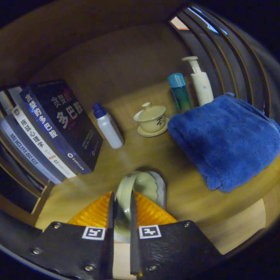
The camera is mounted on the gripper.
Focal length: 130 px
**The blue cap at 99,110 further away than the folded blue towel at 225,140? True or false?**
True.

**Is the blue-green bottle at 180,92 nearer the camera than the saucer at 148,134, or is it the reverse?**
The blue-green bottle.

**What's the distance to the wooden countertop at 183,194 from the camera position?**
17 centimeters.

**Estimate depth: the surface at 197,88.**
27 centimeters.

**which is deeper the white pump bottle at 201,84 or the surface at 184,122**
The white pump bottle at 201,84.

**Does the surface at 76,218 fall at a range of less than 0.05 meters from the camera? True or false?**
False.

